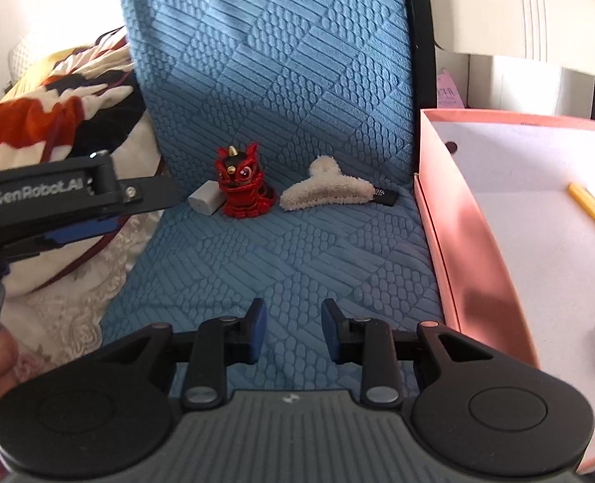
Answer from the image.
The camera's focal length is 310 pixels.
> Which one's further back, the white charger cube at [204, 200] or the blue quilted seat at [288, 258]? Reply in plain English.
The white charger cube is deeper.
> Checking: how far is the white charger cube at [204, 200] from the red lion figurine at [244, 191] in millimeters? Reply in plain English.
About 68mm.
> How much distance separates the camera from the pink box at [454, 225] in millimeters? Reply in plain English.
Close to 227mm.
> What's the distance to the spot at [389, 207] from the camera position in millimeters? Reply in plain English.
Maybe 363mm.
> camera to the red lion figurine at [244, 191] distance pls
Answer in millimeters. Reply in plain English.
Estimated at 369mm.
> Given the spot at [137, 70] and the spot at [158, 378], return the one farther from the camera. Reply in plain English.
The spot at [137, 70], it's more distant.
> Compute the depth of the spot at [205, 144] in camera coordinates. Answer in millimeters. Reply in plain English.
It's roughly 406mm from the lens.
